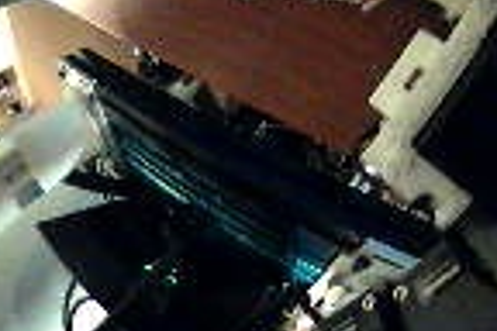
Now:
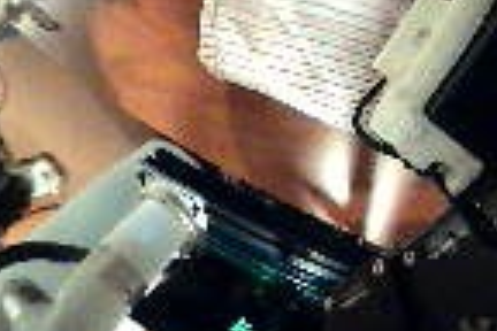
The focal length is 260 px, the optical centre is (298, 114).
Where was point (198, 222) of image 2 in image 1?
[101, 120]
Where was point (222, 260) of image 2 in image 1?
[142, 180]
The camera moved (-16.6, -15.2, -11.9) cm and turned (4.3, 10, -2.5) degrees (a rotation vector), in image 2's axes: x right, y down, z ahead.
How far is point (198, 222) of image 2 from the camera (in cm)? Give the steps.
In image 1: (101, 120)
Lens distortion: too large to triangulate
Depth ≈ 36.4 cm
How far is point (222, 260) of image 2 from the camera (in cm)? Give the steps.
In image 1: (142, 180)
Lens distortion: too large to triangulate
Depth ≈ 41.6 cm
